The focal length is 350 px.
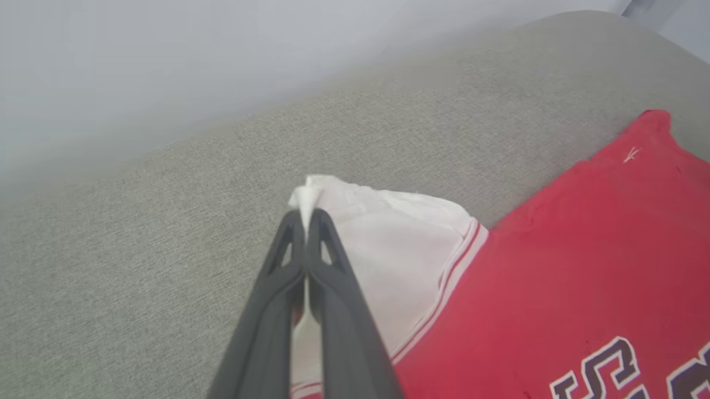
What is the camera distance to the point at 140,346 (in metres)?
0.193

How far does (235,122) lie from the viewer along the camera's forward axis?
335 mm

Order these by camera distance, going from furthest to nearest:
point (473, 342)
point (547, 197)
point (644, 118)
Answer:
point (644, 118), point (547, 197), point (473, 342)

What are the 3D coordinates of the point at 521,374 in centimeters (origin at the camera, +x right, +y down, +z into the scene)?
(9.7, 10.3, 21.1)

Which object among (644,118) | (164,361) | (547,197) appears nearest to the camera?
(164,361)

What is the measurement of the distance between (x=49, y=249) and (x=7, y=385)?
3.63 inches

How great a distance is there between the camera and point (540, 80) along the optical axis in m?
0.397

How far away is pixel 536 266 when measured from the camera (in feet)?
0.829

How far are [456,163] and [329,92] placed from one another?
0.154 metres

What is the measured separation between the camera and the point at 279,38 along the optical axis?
0.420m

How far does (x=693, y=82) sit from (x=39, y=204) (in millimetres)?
706

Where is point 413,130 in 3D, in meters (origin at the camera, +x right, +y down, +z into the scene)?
(0.054, -0.065, 0.328)

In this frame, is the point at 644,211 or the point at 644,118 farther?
the point at 644,118

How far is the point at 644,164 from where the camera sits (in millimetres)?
325

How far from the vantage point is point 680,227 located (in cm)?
29.1

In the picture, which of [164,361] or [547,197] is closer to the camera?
[164,361]

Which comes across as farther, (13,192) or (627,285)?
(13,192)

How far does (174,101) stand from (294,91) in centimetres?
16.6

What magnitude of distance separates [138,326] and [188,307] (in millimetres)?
31

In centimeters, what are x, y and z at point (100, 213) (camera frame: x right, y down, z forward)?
(-19.7, 1.1, 24.8)

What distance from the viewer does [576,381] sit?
21.4 centimetres

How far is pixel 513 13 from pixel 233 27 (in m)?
0.538

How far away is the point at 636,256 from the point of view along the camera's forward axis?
10.56 inches
